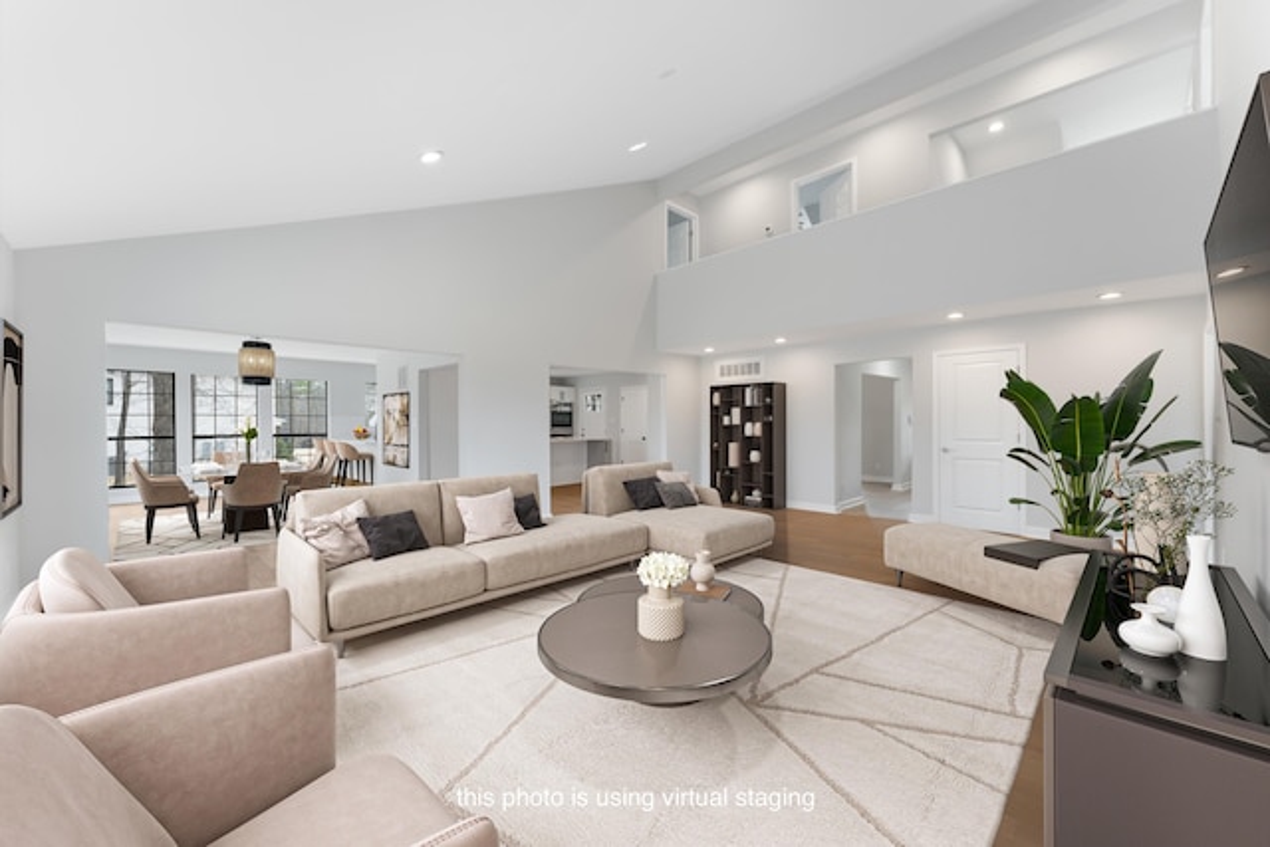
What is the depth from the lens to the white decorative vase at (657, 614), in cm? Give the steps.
Edges: (659, 587), (659, 642)
Actual size across the line of sight ≈ 23.8 cm
Apparent size = 642 − 587 = 55 px
Focal length ≈ 540 px
Distance = focal length × actual size ÷ apparent size = 540 × 23.8 ÷ 55 = 233.7 cm
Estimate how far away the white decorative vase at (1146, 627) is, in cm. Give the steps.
Edges: (1133, 603), (1177, 653)
Actual size across the line of sight ≈ 17.8 cm
Apparent size = √((1177 − 1133)² + (653 − 603)²) = 67 px
Distance = focal length × actual size ÷ apparent size = 540 × 17.8 ÷ 67 = 143.5 cm
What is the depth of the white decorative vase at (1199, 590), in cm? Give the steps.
Edges: (1188, 535), (1207, 661)
Actual size across the line of sight ≈ 34.1 cm
Apparent size = √((1207 − 1188)² + (661 − 535)²) = 127 px
Distance = focal length × actual size ÷ apparent size = 540 × 34.1 ÷ 127 = 145.0 cm
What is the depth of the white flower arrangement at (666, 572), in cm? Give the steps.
Edges: (635, 570), (690, 570)
Actual size across the line of sight ≈ 23.6 cm
Apparent size = 690 − 635 = 55 px
Distance = focal length × actual size ÷ apparent size = 540 × 23.6 ÷ 55 = 231.7 cm
